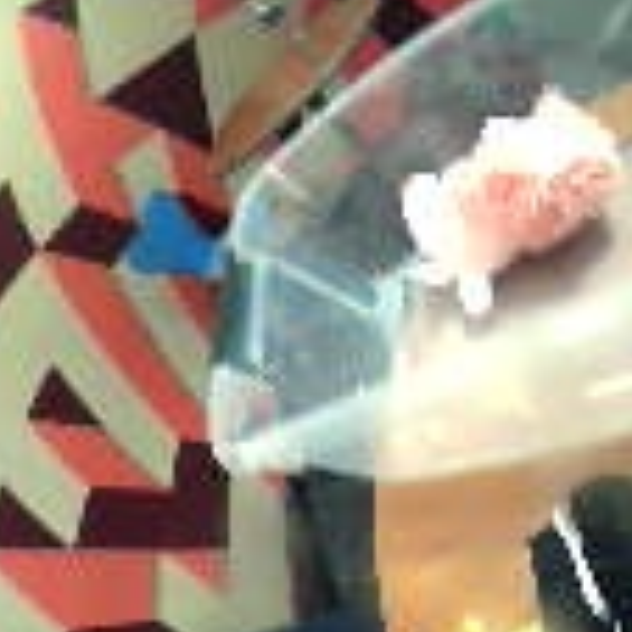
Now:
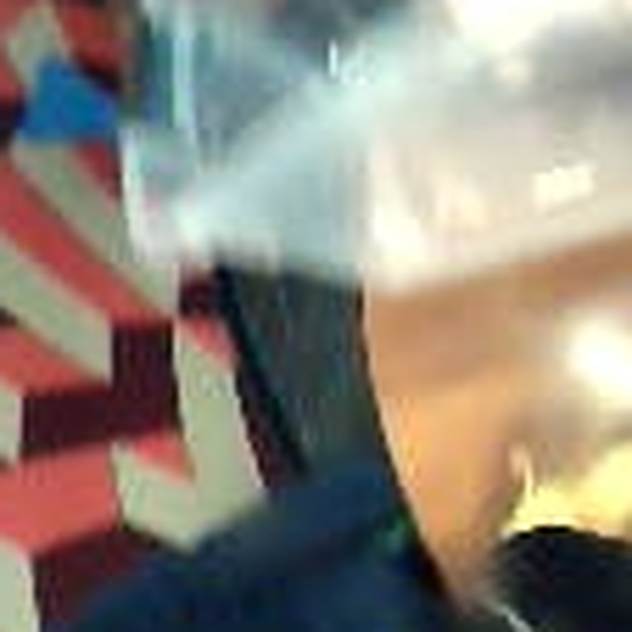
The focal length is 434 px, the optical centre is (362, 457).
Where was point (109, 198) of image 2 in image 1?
[196, 329]
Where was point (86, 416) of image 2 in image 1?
[140, 522]
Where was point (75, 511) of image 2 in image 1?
[115, 605]
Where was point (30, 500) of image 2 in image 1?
[77, 586]
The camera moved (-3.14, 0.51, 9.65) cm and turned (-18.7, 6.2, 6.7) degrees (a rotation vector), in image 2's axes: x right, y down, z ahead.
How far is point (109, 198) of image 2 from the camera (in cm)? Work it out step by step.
Match in image 1: (196, 329)
Lens distortion: too large to triangulate
Depth by eye ≈ 148.9 cm
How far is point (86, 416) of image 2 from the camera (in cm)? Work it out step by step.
Match in image 1: (140, 522)
Lens distortion: too large to triangulate
Depth by eye ≈ 118.3 cm
